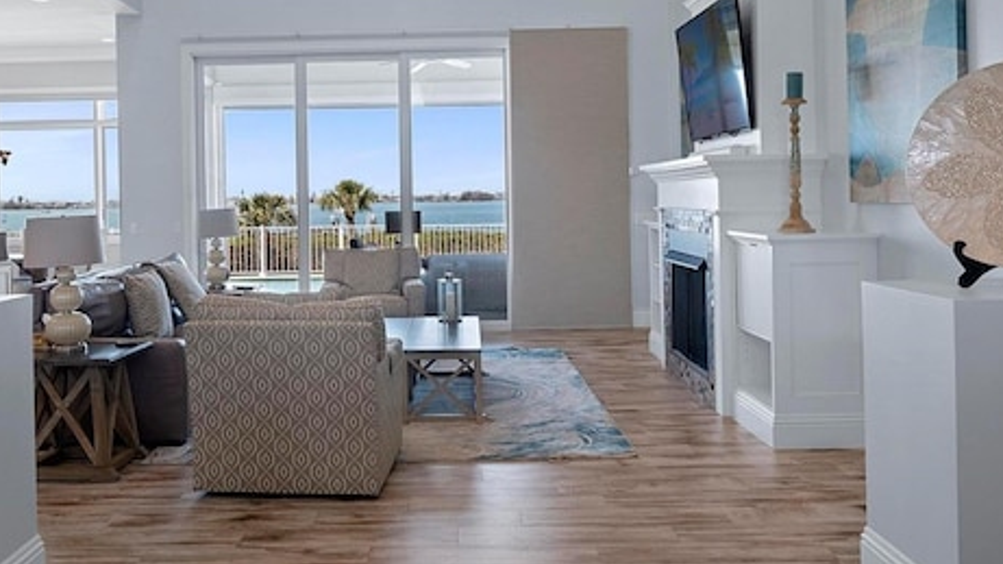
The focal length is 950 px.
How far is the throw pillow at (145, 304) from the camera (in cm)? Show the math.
Edge pixels: (142, 270), (154, 338)
Actual size ≈ 36.9 cm
Size in the image = √((154 - 142)² + (338 - 270)²) = 69 px
Distance from the camera = focal length · actual size / size in the image = 950 · 36.9 / 69 = 508.0 cm
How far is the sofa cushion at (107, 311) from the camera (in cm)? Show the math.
Edge pixels: (104, 279), (104, 337)
Actual size ≈ 29.8 cm
Size in the image = 337 - 279 = 58 px
Distance from the camera = focal length · actual size / size in the image = 950 · 29.8 / 58 = 488.1 cm
